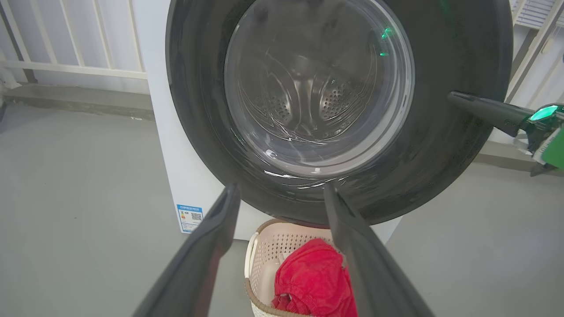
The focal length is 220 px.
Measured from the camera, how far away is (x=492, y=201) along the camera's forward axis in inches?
40.58

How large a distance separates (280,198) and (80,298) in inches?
21.68

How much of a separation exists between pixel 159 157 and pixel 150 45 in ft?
2.464

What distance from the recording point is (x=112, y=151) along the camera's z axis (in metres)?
1.031

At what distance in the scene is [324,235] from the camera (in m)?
0.579

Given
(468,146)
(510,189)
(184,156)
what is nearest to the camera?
(468,146)

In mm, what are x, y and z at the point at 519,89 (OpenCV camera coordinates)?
(1460, -508, 1241)

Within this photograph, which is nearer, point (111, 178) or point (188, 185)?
point (188, 185)

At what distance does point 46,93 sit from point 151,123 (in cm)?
71.5

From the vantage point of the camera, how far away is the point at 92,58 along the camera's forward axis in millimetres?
1174

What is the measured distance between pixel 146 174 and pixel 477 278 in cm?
129.0

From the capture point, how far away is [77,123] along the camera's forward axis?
48.76 inches

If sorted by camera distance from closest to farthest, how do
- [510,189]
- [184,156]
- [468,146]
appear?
1. [468,146]
2. [184,156]
3. [510,189]

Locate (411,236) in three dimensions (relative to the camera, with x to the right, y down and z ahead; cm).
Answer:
(47.7, 24.4, 79.0)

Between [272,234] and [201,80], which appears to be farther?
[272,234]

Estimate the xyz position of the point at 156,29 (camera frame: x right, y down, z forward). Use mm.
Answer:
(-224, -249, 364)

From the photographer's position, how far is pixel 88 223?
2.236 ft

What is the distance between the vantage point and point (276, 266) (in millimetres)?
620

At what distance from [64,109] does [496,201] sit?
2.569 meters

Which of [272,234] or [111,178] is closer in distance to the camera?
[272,234]

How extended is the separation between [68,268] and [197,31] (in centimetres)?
69.5

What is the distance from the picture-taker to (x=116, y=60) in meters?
1.184

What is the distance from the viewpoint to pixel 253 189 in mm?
474
